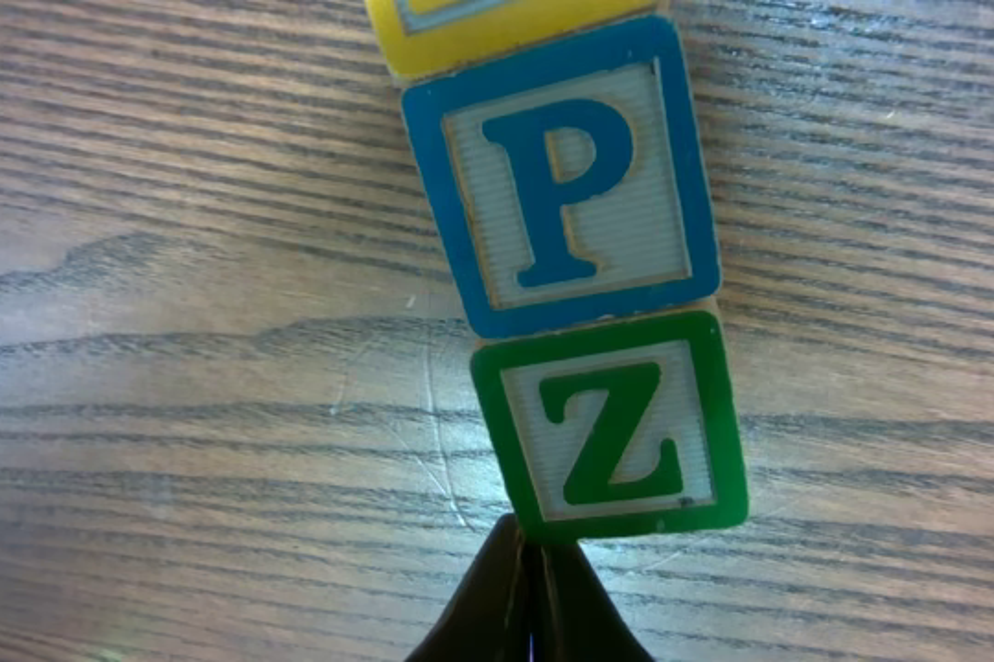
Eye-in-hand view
Prompt: Moving your eyes upward from the bottom of the picture, which do you hit first: the yellow block @ column 442, row 35 or the green block @ column 604, row 396?
Response: the green block

Prompt: Of the green block @ column 604, row 396 or the yellow block @ column 442, row 35, which would a left-moving sweep hit last?
Response: the yellow block

Prompt: Suppose the frame gets spun around a half turn. Would the yellow block @ column 442, row 35 then be to the left or right of the green block @ column 604, row 396?
Response: right

